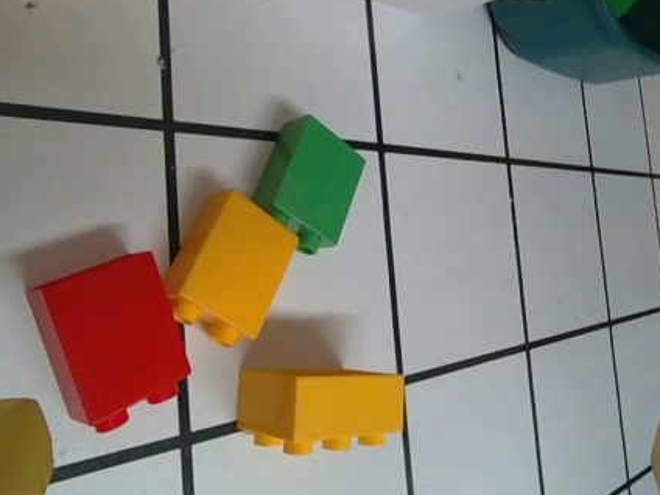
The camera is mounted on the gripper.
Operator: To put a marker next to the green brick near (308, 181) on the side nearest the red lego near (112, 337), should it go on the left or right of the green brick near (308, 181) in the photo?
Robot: left
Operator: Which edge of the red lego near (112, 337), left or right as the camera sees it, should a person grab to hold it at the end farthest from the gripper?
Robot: left
